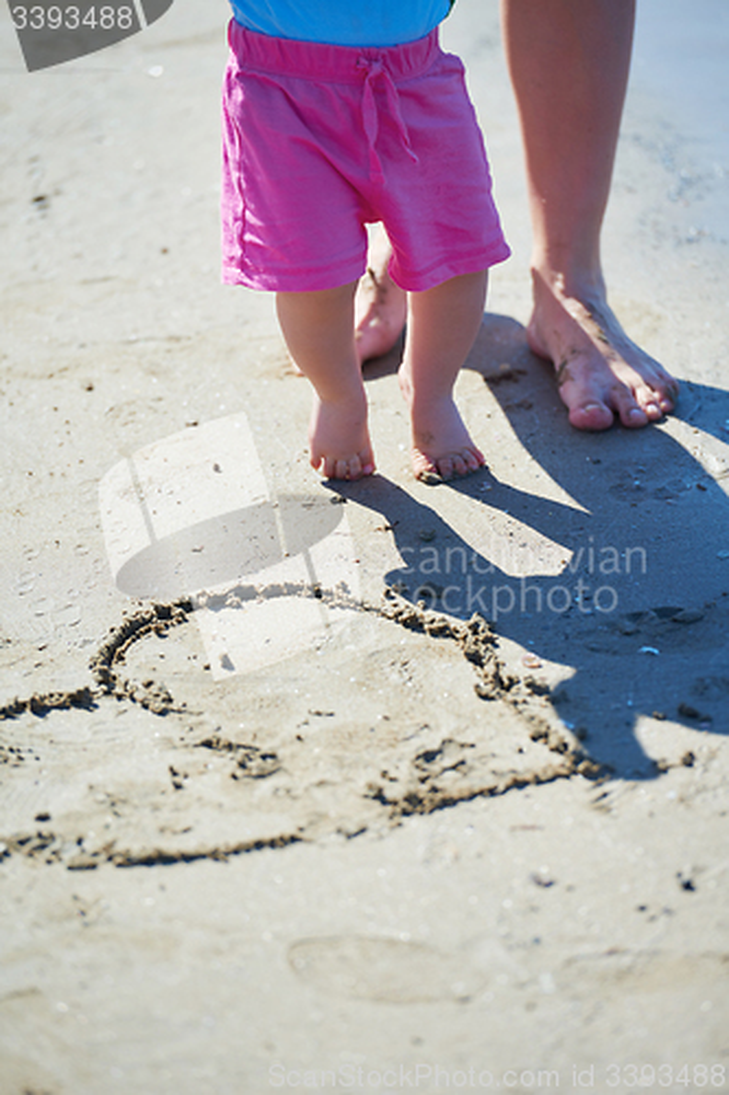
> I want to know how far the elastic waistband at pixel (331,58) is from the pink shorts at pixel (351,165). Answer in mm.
Approximately 88 mm.
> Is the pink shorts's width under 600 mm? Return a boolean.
True
